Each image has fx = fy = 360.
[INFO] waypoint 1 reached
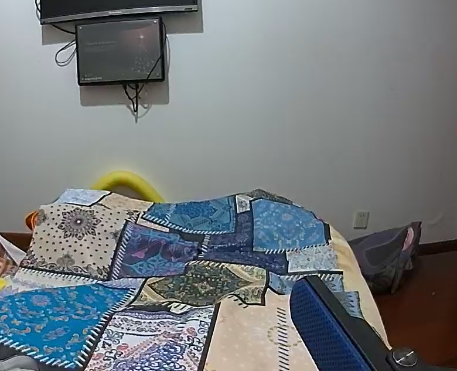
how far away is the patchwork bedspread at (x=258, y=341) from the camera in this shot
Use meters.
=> 0.46 meters
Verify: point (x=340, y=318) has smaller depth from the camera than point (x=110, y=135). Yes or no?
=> Yes
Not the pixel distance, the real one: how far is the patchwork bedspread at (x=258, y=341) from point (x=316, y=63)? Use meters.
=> 1.45 meters
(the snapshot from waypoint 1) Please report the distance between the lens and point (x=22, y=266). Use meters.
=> 0.74 meters
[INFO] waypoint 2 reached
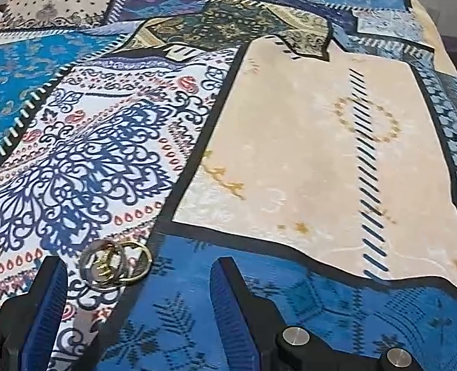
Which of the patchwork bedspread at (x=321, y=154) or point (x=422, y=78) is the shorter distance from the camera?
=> The patchwork bedspread at (x=321, y=154)
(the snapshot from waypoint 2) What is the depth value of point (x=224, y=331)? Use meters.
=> 0.11 meters
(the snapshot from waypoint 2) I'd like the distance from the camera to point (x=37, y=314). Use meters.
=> 0.08 meters
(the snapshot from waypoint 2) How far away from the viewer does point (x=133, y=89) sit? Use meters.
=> 0.28 meters
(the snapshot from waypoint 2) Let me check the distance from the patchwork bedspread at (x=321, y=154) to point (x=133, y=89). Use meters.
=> 0.16 meters
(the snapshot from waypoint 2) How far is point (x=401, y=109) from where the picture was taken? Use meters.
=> 0.27 meters
